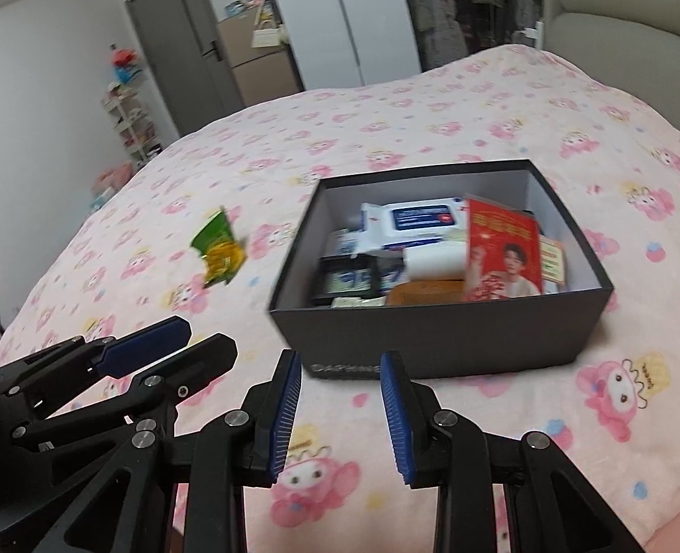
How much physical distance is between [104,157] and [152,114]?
687 mm

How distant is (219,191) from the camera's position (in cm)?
69.2

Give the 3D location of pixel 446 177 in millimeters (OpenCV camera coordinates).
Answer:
(140, -131, 385)

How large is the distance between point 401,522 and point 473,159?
23.36 inches

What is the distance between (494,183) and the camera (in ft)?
1.236

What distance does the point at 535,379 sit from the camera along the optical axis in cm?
24.9

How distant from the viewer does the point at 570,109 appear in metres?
0.500

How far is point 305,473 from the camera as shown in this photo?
243 mm

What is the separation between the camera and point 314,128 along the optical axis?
0.893 metres

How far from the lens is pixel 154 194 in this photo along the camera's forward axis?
2.829ft

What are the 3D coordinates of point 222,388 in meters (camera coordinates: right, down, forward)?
(-0.134, 0.128, 0.328)

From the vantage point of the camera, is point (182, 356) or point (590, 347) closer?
point (182, 356)

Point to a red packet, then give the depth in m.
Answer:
(503, 254), 0.274 m

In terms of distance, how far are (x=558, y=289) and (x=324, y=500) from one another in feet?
1.001

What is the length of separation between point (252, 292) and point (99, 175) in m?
2.462

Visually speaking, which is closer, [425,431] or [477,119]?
[425,431]

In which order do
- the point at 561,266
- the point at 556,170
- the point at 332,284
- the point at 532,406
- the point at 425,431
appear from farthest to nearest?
the point at 556,170 → the point at 332,284 → the point at 561,266 → the point at 532,406 → the point at 425,431

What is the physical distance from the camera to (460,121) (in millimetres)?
686
